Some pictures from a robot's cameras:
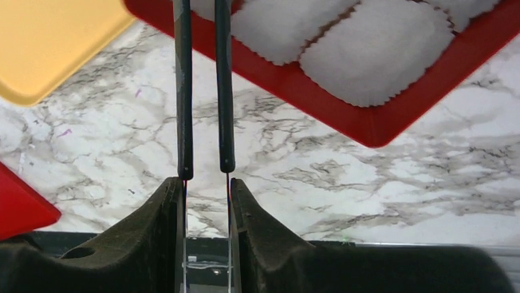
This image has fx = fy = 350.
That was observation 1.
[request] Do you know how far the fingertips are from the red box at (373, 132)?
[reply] About 0.152 meters.
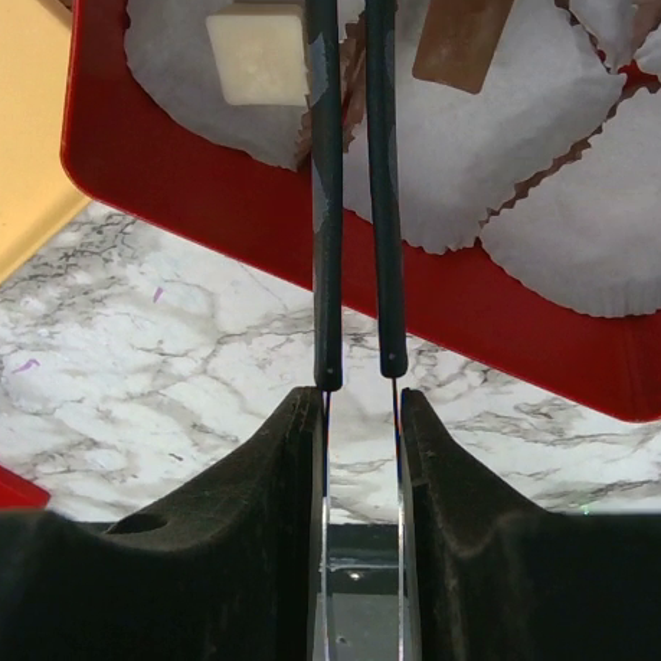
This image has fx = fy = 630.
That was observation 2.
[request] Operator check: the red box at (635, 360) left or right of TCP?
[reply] Confirmed: right.
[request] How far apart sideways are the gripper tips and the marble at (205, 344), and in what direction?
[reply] That's 0.086 meters left.
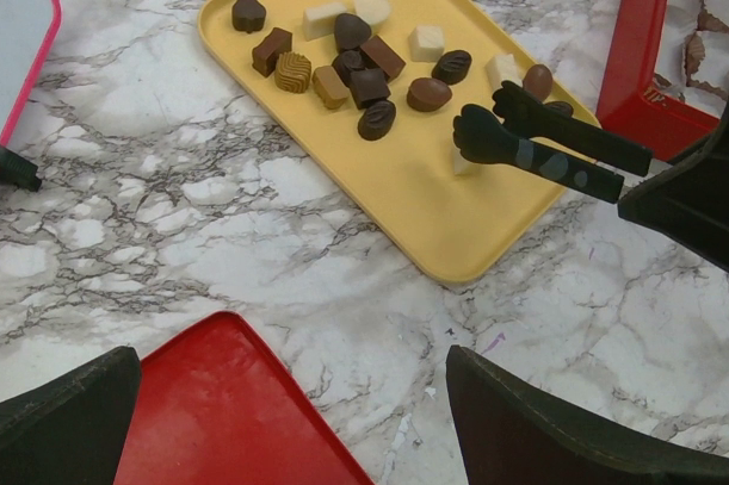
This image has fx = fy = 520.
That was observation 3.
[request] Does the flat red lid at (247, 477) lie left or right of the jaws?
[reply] Left, as far as I can tell.
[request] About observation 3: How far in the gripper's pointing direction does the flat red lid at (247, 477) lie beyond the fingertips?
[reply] 0.039 meters from the fingertips.
